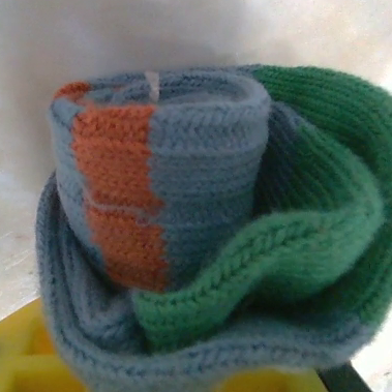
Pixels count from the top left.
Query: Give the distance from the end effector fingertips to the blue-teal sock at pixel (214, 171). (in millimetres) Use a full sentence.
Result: The blue-teal sock at pixel (214, 171) is located 46 millimetres from the end effector's fingertips.
